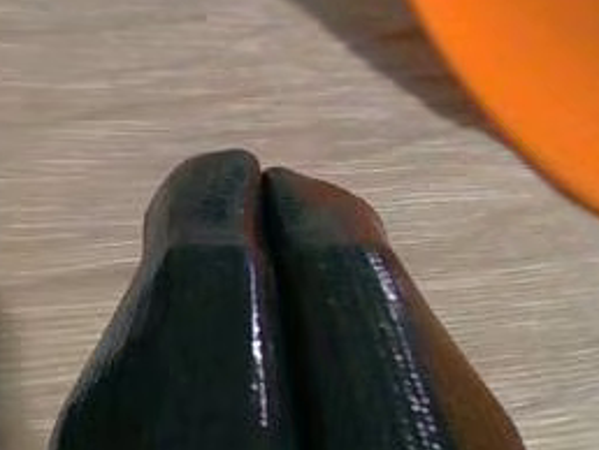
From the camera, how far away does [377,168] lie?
0.736 feet

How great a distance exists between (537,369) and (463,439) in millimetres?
125

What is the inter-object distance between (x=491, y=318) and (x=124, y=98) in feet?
0.327

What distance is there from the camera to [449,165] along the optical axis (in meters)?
0.231

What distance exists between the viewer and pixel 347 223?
0.081 m

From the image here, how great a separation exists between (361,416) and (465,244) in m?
0.148

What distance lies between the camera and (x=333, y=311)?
7.1 centimetres

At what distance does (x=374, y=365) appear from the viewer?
67 mm

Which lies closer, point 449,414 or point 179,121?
point 449,414

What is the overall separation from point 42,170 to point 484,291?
0.095 metres

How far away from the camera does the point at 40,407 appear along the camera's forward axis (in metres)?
0.153

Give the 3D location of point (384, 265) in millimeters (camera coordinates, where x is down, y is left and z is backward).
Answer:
(3, -6, -75)

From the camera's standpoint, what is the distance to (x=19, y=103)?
0.217 metres

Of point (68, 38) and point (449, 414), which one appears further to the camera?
point (68, 38)

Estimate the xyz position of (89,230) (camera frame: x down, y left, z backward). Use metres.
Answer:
(0.001, 0.042, -0.187)

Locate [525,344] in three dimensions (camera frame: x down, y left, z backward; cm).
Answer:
(2.2, -4.2, -19.0)

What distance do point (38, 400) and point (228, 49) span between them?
0.427ft

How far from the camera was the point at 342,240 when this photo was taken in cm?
7.7

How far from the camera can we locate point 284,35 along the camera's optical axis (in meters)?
0.268

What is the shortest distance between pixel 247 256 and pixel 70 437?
2.0 centimetres
